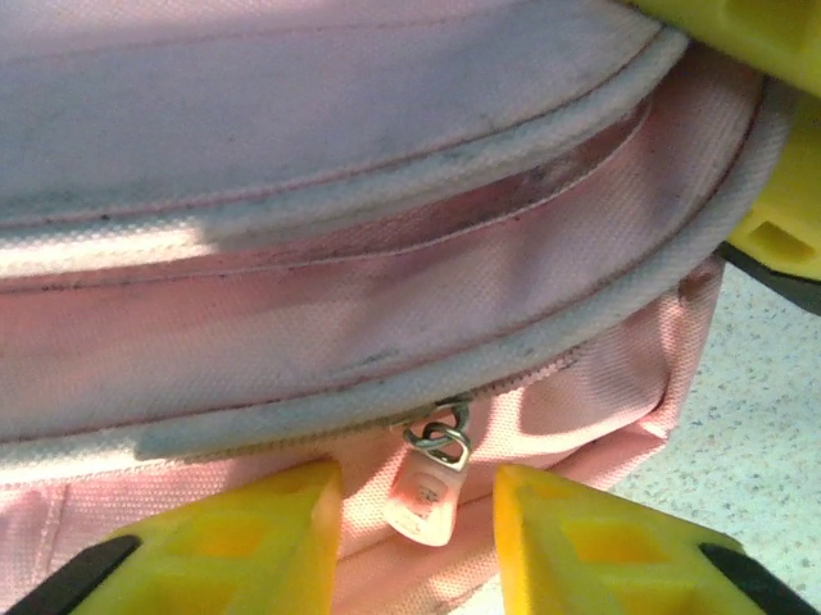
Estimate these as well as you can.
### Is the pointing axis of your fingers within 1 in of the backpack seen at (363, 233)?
No

